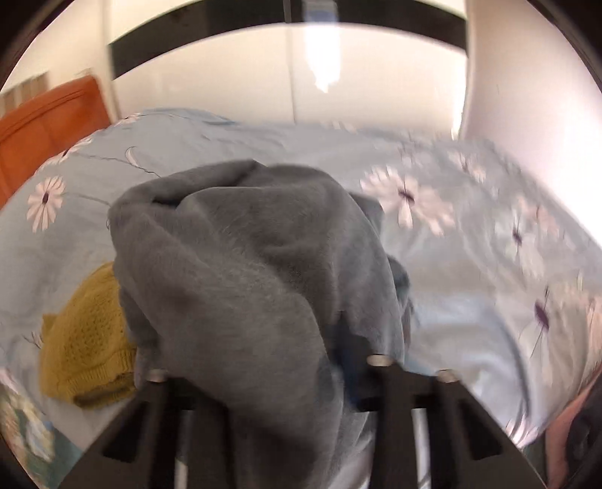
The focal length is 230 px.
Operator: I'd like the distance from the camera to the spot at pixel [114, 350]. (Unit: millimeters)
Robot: Roughly 169 mm
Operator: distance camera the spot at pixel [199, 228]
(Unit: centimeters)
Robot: Roughly 10.8 cm
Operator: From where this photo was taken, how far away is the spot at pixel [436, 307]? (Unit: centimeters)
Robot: Roughly 26.9 cm
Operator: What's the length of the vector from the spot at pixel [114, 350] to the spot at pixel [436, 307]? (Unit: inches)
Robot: Roughly 15.4 in
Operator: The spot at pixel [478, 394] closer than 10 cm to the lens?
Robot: No
